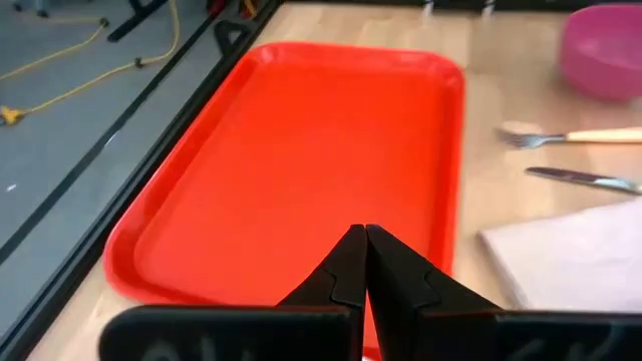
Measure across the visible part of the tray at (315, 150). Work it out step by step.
Physical size ≈ 35.4 cm
Edges: (157, 170), (457, 180)
Apparent size = √((457 − 157)² + (180 − 170)²) = 300 px
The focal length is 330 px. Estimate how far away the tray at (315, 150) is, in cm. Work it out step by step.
Depth = focal length × physical size ÷ apparent size = 330 × 35.4 ÷ 300 = 38.9 cm
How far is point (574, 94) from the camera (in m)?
0.454
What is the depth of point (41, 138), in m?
1.794
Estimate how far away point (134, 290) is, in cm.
31.2
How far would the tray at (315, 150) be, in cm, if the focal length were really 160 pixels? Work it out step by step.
Depth = focal length × physical size ÷ apparent size = 160 × 35.4 ÷ 300 = 18.9 cm
